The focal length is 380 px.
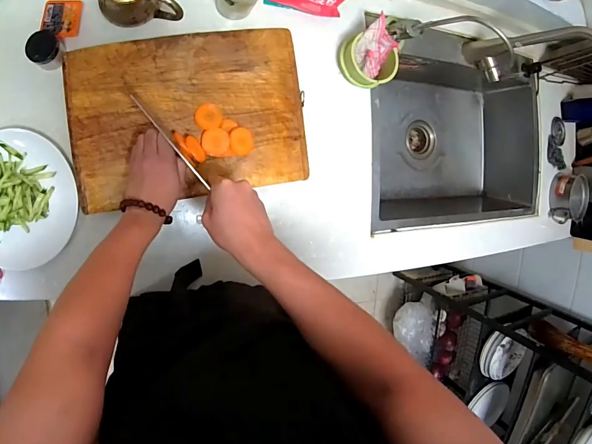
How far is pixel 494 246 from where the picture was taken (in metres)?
0.90

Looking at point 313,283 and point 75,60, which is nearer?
point 313,283

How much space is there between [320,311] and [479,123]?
0.98 m

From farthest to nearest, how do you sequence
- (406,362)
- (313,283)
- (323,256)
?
(323,256)
(313,283)
(406,362)

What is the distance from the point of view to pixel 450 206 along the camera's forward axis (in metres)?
1.07

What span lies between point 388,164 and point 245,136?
503mm

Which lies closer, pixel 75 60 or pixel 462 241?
pixel 75 60

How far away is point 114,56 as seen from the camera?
522 mm

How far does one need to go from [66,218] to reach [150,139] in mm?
207

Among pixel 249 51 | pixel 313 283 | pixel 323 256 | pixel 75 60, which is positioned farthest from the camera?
pixel 323 256

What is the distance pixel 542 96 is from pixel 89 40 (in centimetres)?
113.8

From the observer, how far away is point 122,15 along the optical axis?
0.47 metres

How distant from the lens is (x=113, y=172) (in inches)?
22.01

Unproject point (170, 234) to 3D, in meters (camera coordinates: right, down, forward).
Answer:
(-0.224, 0.023, 0.660)

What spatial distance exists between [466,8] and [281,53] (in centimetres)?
48.1

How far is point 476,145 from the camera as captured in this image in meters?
1.09

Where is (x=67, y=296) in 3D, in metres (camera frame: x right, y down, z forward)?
(-0.228, 0.079, 0.333)

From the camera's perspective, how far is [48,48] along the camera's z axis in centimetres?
44.3

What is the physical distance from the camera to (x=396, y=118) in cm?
98.2

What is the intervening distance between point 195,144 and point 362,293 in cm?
130.0

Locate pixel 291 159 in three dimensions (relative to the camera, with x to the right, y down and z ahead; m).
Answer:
(-0.008, -0.106, 0.655)

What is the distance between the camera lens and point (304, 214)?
70.7 cm

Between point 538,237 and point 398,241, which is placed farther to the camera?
point 538,237
